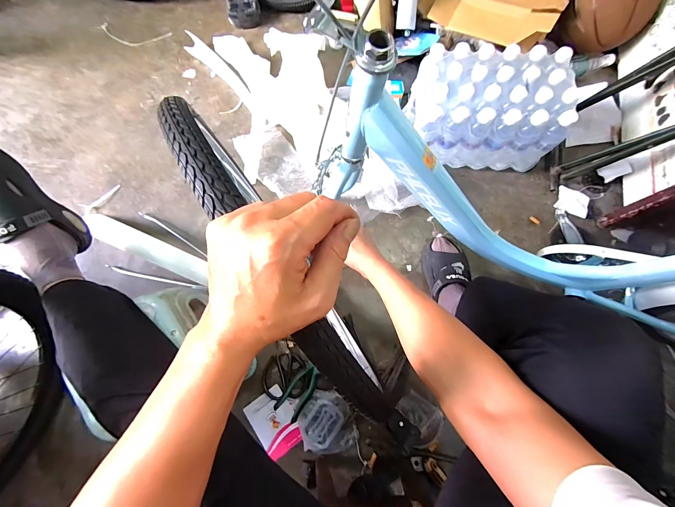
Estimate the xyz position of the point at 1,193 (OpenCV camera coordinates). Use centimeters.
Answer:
(-57.6, -10.3, 51.2)

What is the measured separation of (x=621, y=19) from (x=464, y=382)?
114.8 centimetres

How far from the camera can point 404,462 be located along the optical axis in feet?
2.220

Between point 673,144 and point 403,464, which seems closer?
point 403,464

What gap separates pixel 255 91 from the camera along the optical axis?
0.926 m

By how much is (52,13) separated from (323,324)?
157.3 centimetres

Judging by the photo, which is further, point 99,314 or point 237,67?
point 237,67

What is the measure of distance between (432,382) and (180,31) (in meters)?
1.327

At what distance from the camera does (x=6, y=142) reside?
93.4cm

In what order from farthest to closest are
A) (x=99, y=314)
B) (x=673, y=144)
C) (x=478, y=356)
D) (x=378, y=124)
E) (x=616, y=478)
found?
(x=673, y=144) → (x=99, y=314) → (x=378, y=124) → (x=478, y=356) → (x=616, y=478)

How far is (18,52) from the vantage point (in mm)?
1029

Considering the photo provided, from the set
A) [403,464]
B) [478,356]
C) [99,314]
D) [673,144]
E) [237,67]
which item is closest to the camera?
[478,356]

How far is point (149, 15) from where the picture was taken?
3.456ft

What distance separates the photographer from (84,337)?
494 mm

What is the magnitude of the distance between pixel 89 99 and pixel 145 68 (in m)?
0.203

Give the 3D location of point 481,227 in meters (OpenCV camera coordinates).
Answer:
(0.273, -0.049, 0.565)

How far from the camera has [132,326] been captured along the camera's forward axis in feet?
1.821

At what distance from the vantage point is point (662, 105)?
785 mm

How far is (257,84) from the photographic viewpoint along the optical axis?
92.4 cm

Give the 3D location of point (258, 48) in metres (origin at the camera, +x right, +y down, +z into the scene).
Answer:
(-0.271, -0.701, 1.020)

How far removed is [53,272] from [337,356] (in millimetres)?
574

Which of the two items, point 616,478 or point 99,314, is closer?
point 616,478

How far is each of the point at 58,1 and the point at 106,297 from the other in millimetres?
1249
